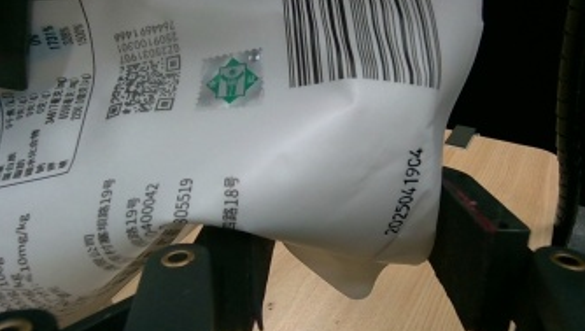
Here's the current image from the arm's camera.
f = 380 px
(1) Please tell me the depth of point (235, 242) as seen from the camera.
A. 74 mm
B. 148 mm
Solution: A
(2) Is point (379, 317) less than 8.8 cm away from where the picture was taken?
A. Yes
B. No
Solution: B
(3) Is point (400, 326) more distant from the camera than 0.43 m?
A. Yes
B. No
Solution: B
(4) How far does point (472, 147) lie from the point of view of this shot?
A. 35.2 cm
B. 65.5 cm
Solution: A
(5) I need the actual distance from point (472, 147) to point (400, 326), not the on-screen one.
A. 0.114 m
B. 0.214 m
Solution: B
